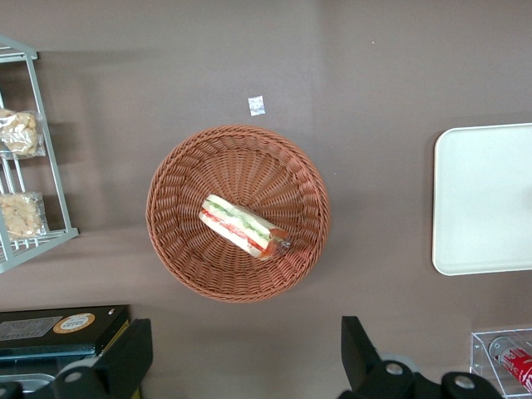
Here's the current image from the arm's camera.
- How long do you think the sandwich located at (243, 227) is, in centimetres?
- Approximately 16.6 centimeters
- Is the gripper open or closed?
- It's open.
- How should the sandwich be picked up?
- Grip it gently across its narrow sides so the soft bread and filling aren't squashed.
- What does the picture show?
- An overhead view of a grey-brown surface with a wrapped sandwich in a round woven basket, surrounded by a pale tray, a metal rack holding packaged food, a red can in a clear holder, a dark box and black gripper fingers.
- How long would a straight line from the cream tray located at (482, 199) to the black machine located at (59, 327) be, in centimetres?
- Approximately 76.0 centimeters
